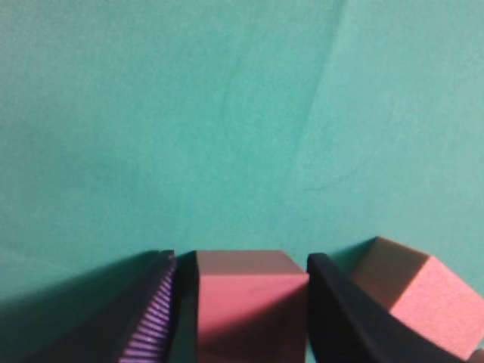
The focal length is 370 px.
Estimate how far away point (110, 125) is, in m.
0.126
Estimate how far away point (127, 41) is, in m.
0.127
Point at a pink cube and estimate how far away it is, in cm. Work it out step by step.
Pixel: (252, 291)
Endpoints: (198, 307), (305, 307)
Span in the image = 305 − 198 = 107 px
True span ≈ 3.0 cm
Depth = focal length × true span ÷ span in the image = 370 × 3.0 ÷ 107 = 10.4 cm
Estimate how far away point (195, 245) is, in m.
0.131
